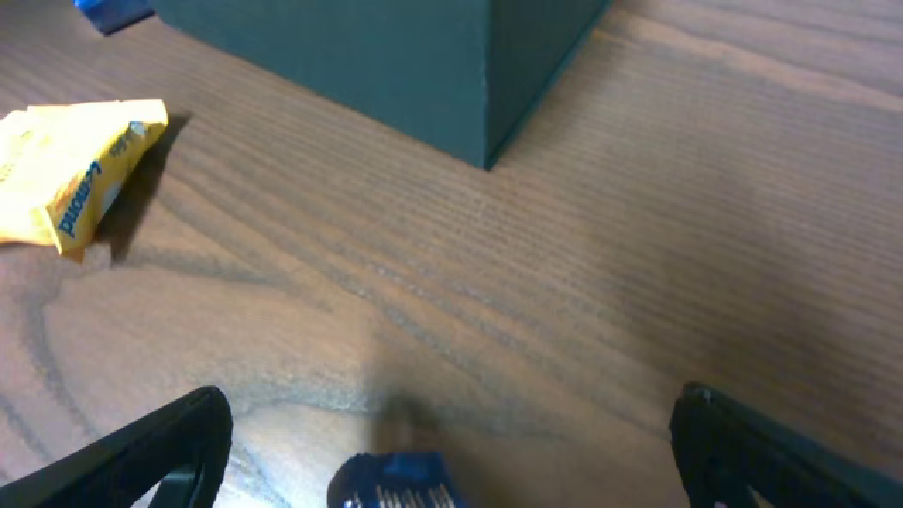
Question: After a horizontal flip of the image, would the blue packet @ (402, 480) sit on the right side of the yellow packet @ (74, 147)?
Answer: no

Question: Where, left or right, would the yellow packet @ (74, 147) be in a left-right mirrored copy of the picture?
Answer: right

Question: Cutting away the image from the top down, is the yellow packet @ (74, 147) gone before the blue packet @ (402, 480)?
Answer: yes

